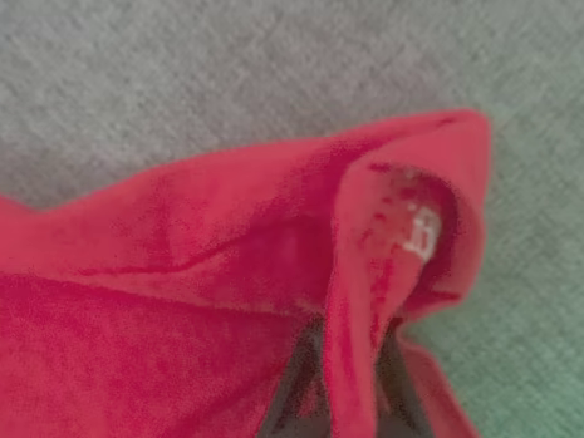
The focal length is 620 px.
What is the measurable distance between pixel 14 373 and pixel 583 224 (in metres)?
0.101

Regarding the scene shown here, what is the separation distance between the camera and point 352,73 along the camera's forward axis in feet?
0.335

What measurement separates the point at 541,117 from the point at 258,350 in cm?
6.1

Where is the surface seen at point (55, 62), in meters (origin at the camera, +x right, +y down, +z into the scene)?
(-0.040, -0.027, 0.107)

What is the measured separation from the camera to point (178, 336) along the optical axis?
0.108 meters

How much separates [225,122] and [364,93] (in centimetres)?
2.4

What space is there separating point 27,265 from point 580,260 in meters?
0.092

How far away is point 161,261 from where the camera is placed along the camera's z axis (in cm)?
10.5

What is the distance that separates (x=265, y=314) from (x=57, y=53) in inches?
2.22

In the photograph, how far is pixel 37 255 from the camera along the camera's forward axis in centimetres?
10.7

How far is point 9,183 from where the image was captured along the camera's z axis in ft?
0.359

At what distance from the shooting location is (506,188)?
10.0cm

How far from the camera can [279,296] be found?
0.335ft

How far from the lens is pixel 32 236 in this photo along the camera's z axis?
0.107 metres

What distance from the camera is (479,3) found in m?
0.098

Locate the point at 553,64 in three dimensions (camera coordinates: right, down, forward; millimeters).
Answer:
(42, -25, 98)

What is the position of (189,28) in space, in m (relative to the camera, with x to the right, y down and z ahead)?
(-0.017, -0.032, 0.105)
